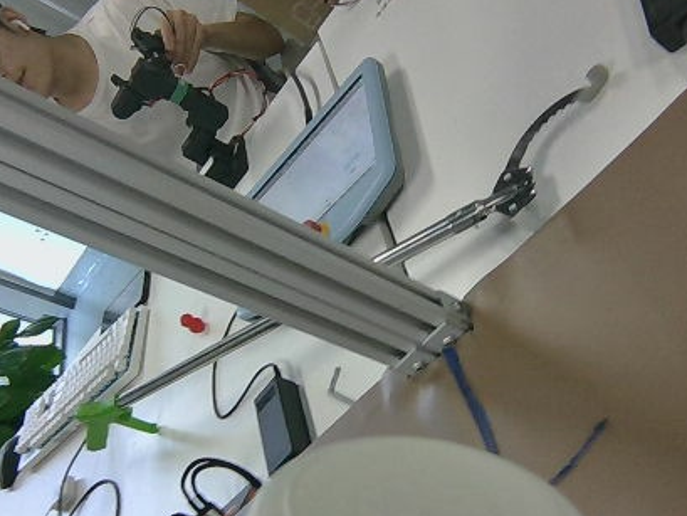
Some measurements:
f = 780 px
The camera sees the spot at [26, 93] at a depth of 399 millimetres.
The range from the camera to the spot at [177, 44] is 1246 millimetres.
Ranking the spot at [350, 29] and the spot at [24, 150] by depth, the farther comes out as the spot at [350, 29].
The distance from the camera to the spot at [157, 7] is 1459 millimetres.
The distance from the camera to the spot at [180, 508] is 945 millimetres.
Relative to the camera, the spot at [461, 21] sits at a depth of 870 millimetres.
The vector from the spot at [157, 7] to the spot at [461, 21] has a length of 783 millimetres.
